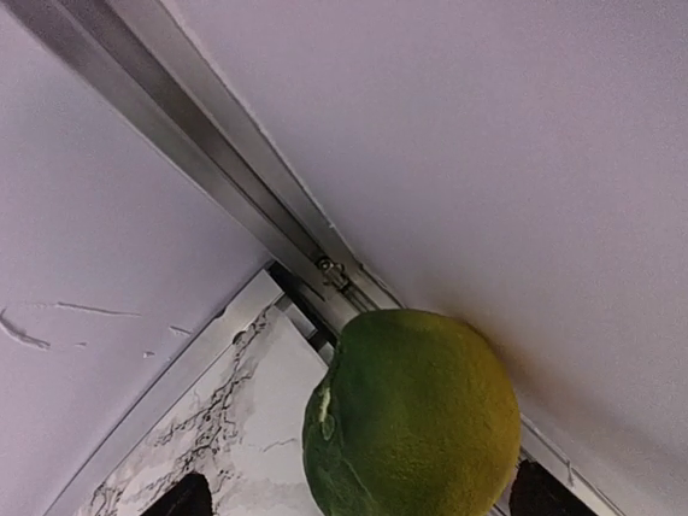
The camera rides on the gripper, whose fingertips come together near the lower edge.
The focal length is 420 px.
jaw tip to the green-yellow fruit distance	2 centimetres
